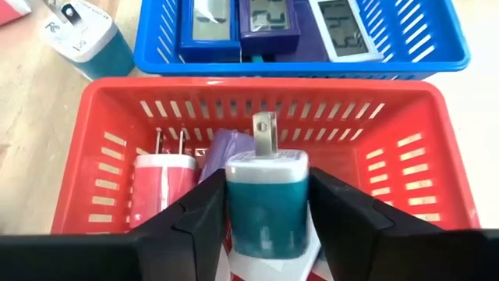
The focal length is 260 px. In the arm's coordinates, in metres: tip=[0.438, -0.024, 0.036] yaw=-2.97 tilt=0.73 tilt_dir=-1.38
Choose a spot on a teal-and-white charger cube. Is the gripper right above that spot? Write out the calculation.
Teal-and-white charger cube: pixel (267, 198)
Going straight down, the gripper lands at: (272, 181)
Gap right in the picture ≈ -0.004 m
Gap up in the picture ≈ -0.010 m
Picture right, in the arm's axes = (cos(yaw), sin(yaw)) = (cos(-2.97), sin(-2.97)) = (-0.985, -0.171)
Picture up, in the arm's axes = (-sin(yaw), cos(yaw)) = (0.171, -0.985)
Move = gap right × picture right + gap up × picture up = -0.004 × (-0.985, -0.171) + (-0.010) × (0.171, -0.985) = (0.002, 0.011) m
New position = tip + move = (0.438, -0.024) + (0.002, 0.011) = (0.440, -0.013) m
Length of the move = √(0.002² + 0.011²) = 0.011 m
Lined up (within 0.02 m)? 0.011 < 0.02, so yes
